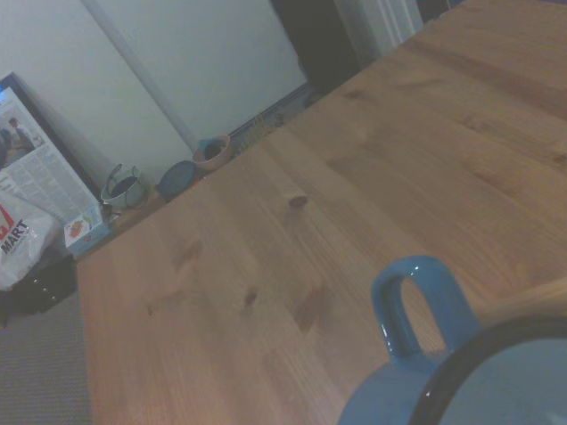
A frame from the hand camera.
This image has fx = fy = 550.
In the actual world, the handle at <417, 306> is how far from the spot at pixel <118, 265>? My estimate is 43 centimeters.
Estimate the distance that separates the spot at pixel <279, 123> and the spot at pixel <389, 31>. I'd say 65 centimeters.
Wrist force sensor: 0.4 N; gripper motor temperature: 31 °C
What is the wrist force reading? The wrist force sensor reads 0.4 N.
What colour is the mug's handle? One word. Blue
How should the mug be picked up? Grip it gently by the handle and keep it upright in case there is something inside.
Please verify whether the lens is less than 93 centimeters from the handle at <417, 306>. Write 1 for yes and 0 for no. 1
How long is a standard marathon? About 42.2 kilometres
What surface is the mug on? A wooden tabletop
